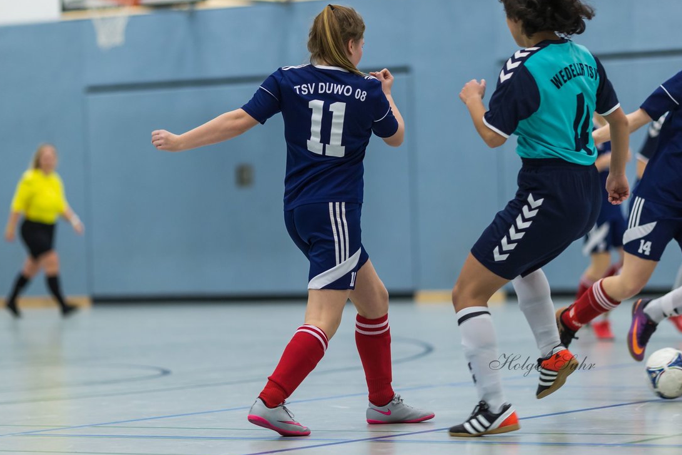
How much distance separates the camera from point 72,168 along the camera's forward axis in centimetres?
3055

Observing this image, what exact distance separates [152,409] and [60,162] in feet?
67.9

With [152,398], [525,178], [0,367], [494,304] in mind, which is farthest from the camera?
[494,304]

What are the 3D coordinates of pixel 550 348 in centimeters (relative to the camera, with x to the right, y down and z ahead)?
(83, 48, 909)

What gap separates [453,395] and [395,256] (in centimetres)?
1722

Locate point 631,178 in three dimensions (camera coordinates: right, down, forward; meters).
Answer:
(3.21, -0.54, 25.30)

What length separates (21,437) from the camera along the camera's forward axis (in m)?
8.73

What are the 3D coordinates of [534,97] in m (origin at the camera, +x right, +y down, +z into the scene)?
(0.68, -0.46, 8.03)

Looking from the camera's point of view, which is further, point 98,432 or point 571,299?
point 571,299

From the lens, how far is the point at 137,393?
38.3 ft

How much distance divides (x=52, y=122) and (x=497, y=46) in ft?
22.8

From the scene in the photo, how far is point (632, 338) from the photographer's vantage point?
12203 mm

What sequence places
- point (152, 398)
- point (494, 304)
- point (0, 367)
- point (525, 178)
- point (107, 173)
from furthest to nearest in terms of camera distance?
point (107, 173) > point (494, 304) > point (0, 367) > point (152, 398) > point (525, 178)

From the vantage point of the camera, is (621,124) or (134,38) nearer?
(621,124)

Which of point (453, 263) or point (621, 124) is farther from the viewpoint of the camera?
point (453, 263)

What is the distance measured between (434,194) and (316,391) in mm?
16304

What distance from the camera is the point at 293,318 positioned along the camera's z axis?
2303 cm

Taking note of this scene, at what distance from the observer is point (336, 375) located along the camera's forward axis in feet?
41.9

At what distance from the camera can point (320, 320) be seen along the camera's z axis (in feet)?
27.7

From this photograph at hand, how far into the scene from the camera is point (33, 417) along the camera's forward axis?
9898 mm

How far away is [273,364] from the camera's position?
1436 centimetres

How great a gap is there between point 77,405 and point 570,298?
16.0 m

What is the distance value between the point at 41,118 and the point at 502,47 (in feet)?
23.7
